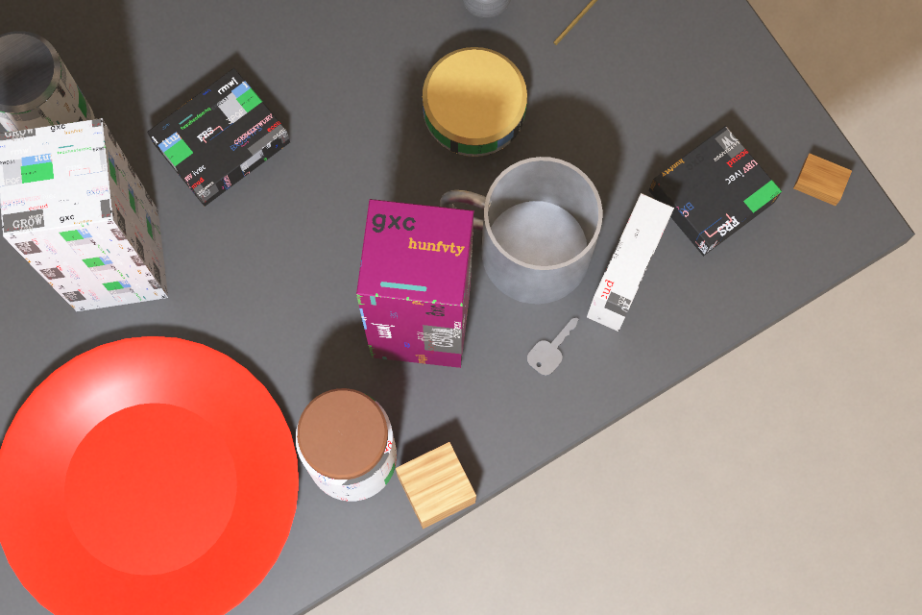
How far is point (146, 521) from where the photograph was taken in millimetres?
1167

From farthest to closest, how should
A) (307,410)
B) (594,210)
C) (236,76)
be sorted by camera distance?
1. (236,76)
2. (594,210)
3. (307,410)

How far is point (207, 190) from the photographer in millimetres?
1211

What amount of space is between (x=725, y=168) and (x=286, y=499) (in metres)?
0.43

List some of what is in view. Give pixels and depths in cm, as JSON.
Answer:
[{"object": "plate", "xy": [146, 482], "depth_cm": 117.5}, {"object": "box", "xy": [219, 136], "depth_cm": 121.9}]

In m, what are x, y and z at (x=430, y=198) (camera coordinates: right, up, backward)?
(-0.025, 0.089, -1.238)

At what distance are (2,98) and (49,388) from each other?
0.738ft

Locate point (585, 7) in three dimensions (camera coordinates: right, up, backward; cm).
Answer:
(10.5, 25.3, -127.8)

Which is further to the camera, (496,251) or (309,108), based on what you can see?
(309,108)

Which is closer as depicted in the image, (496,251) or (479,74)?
(496,251)

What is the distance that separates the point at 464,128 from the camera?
121.6 cm

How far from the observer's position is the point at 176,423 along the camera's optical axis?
3.893 feet

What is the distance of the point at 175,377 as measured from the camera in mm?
1188

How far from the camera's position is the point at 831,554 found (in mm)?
1958

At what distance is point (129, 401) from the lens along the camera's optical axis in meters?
1.19

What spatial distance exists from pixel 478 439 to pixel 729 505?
86.6 centimetres

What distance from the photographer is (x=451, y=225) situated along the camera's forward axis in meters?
1.02

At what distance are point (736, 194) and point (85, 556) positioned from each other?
581 mm
